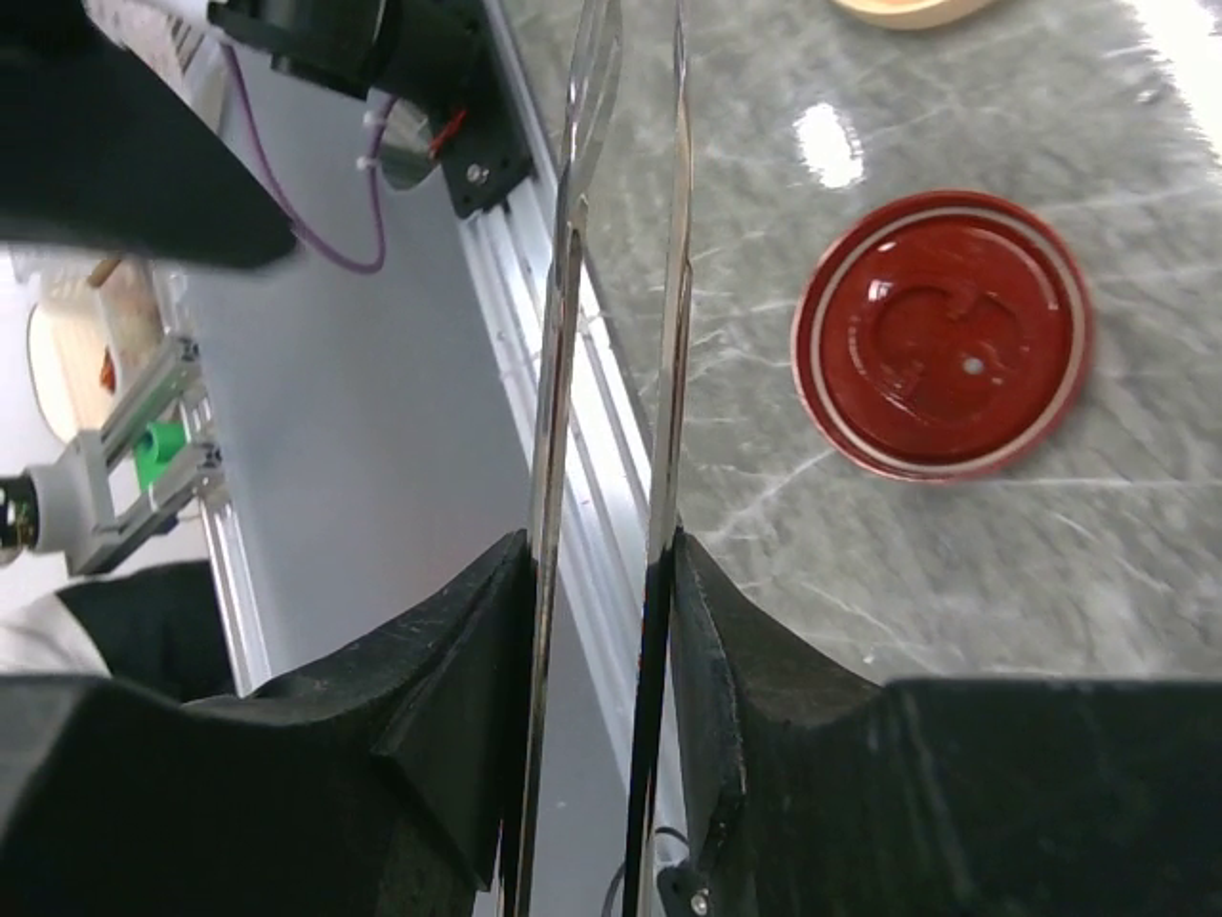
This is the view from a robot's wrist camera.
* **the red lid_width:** 0.116 metres
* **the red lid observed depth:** 0.309 metres
